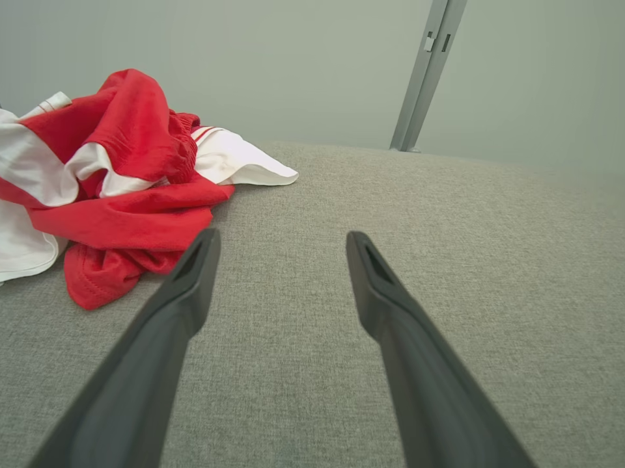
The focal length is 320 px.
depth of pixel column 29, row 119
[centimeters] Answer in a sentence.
Pixel column 29, row 119 appears at a camera distance of 16.3 cm.
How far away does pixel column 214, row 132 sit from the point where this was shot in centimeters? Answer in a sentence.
The range from the camera to pixel column 214, row 132 is 34.0 cm.
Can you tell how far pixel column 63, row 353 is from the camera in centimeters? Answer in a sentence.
Along the camera's viewing axis, pixel column 63, row 353 is 16.4 cm out.
